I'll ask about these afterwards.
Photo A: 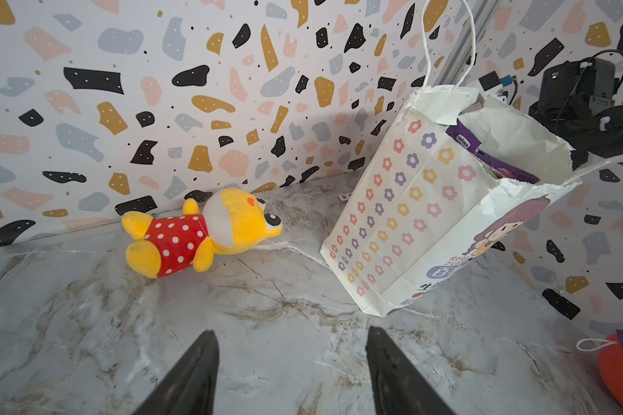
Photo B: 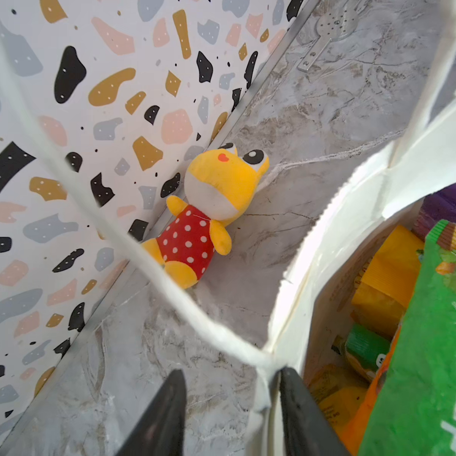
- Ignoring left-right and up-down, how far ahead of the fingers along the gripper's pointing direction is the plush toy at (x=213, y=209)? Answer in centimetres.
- Around 24.3 centimeters forward.
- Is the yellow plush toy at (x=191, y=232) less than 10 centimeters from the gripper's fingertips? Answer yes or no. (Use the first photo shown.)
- no
